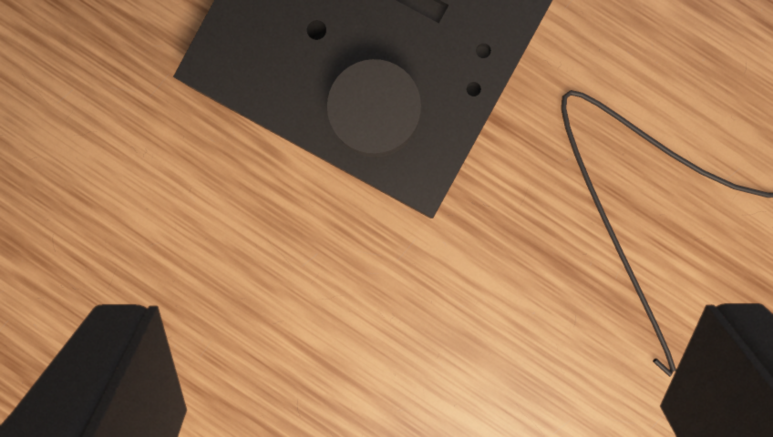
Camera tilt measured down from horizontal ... 88 degrees
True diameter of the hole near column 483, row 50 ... 0.009 m
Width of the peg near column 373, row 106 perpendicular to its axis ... 0.051 m
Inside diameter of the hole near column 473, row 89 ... 0.008 m
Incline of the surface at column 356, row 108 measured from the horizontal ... 0 degrees
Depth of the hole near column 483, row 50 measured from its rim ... 0.005 m
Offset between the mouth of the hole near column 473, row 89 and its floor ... 0.009 m
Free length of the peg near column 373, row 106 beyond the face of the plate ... 0.019 m
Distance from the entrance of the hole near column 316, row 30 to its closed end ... 0.022 m
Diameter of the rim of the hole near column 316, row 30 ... 0.012 m
